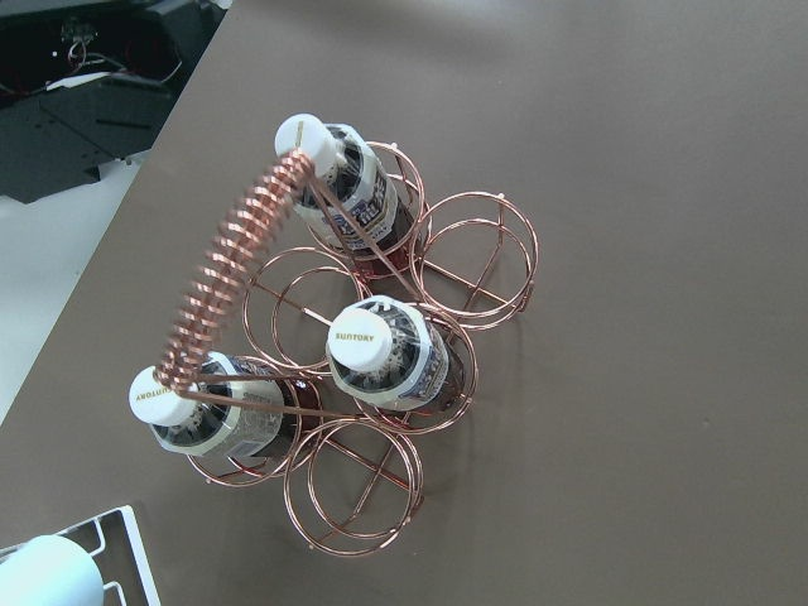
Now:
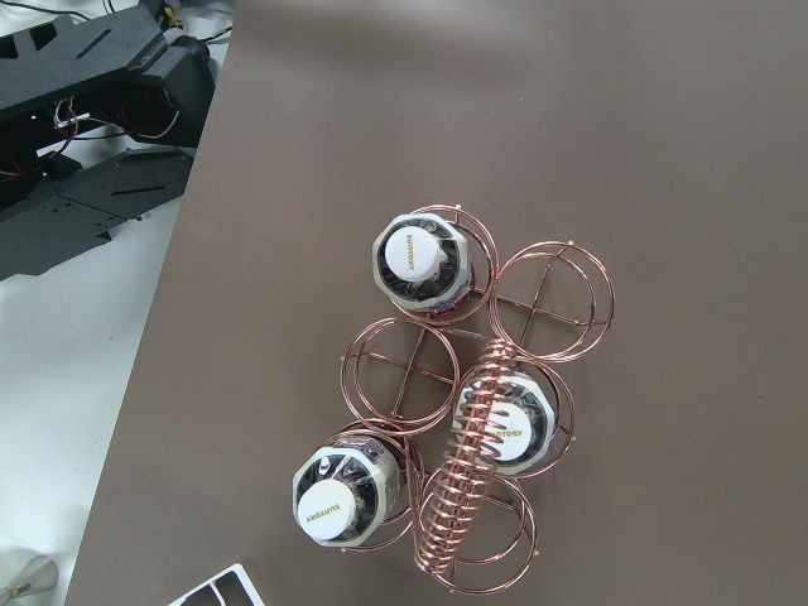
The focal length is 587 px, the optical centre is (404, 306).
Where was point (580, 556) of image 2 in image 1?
[484, 564]
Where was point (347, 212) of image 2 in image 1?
hidden
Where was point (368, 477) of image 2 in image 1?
[224, 382]
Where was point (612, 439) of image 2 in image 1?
[540, 441]
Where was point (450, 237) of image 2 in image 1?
[358, 150]
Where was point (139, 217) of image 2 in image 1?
[125, 159]
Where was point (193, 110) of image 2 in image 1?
[190, 56]
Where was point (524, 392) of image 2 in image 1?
[402, 315]
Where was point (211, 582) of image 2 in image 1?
[96, 519]
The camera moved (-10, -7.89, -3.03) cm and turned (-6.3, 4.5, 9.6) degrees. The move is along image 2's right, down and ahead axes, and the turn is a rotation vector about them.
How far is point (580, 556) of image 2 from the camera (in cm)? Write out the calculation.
In image 1: (484, 564)
Lens distortion: small
With the camera's turn undone = (484, 564) rotated by (6.3, -4.5, -9.6) degrees = (470, 476)
Parallax in x = 470 - 580 = -110 px
Pixels from centre = 470 - 404 = 66 px
Depth = (focal length · move right - pixels from centre · move ahead) / parallax = (587 · (-10) - 66 · (-3.03)) / (-110) = (-5870 - (-199.98)) / (-110) = -5670.02 / (-110) = 51.5 cm
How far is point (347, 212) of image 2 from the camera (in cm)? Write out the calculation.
In image 1: hidden, so can't triangulate
Depth ≈ 55.1 cm
